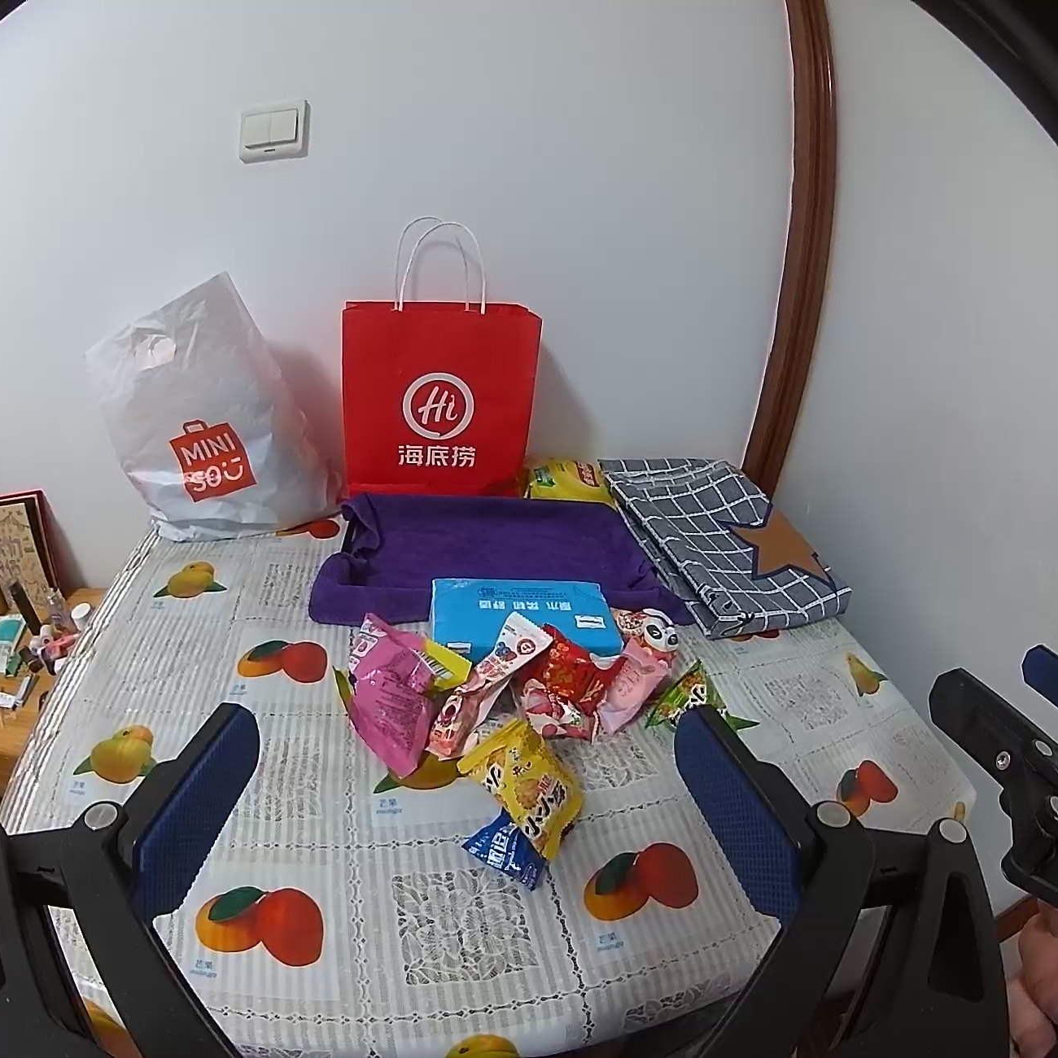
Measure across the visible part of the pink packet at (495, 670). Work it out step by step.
Real size: about 12.2 cm
Edges: (430, 751), (534, 624)
Size in the image = sqrt((534 - 430)^2 + (751 - 624)^2) = 164 px
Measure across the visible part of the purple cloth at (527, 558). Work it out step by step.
Real size: about 34.6 cm
Edges: (326, 560), (647, 558)
Size in the image = sqrt((647 - 326)^2 + (560 - 558)^2) = 321 px
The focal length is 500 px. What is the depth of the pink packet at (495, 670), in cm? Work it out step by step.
Distance from the camera = focal length * real size / size in the image = 500 * 12.2 / 164 = 37.2 cm
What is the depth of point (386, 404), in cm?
56.5
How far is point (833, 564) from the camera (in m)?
0.644
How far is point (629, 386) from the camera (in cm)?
70.0
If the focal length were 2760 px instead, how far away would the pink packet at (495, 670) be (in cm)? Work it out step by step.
Distance from the camera = focal length * real size / size in the image = 2760 * 12.2 / 164 = 205.3 cm
